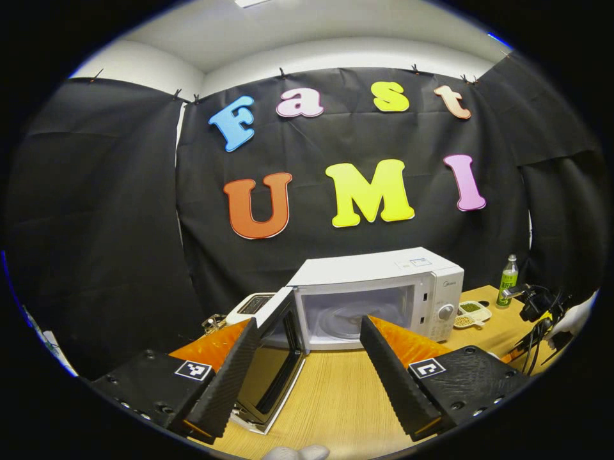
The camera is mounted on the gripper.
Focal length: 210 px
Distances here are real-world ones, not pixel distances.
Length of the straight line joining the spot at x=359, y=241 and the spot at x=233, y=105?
Roughly 38.4 in in a straight line.
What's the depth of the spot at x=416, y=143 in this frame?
I'd estimate 28.9 in.
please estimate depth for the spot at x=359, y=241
The camera is 30.5 in from the spot at x=359, y=241.
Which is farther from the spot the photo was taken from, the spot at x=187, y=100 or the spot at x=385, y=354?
That would be the spot at x=187, y=100.
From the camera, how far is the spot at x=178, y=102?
It's roughly 29.3 in from the lens.
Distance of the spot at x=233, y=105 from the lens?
I'd say 32.2 in.
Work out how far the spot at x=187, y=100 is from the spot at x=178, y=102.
It's about 2.8 in.
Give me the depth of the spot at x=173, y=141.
Looks like 30.1 in.
